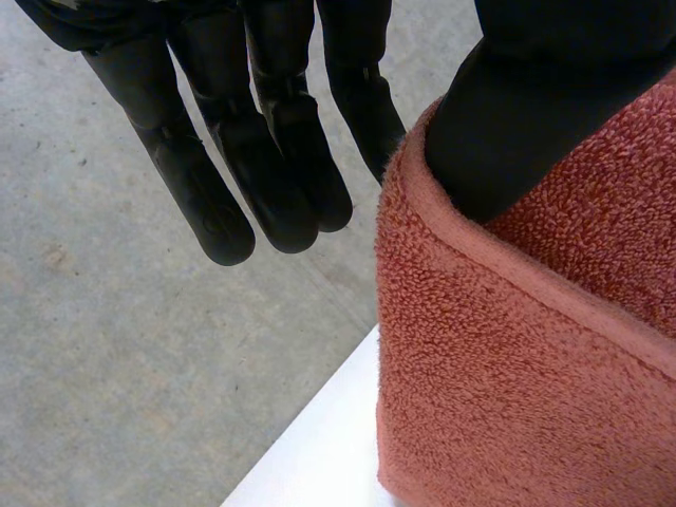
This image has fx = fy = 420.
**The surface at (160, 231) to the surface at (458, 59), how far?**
67.4 cm

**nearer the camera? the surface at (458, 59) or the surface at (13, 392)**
the surface at (13, 392)

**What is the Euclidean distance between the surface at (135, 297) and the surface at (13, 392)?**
18.4 cm

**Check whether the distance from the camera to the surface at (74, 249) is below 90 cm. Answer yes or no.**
yes

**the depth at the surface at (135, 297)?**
59.0 cm

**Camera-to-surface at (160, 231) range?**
61.2 cm

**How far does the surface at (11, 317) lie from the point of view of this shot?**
53.7 cm

